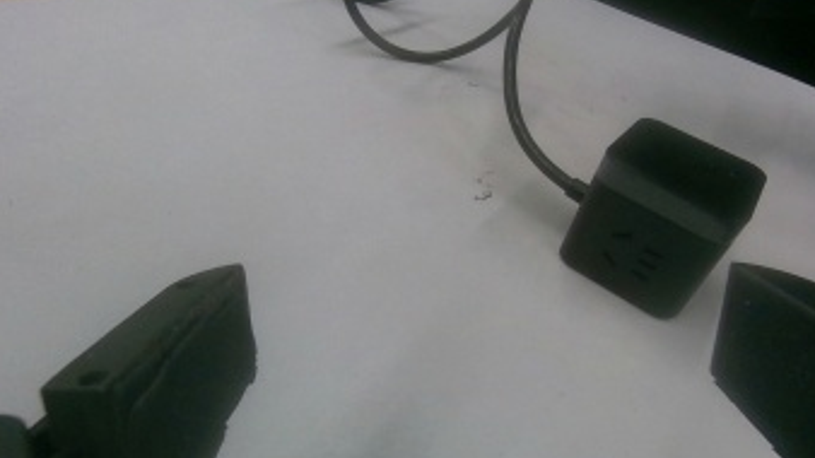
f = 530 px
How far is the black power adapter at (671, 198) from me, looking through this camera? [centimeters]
approximately 20.0 cm
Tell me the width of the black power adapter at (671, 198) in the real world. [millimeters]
approximately 56 mm
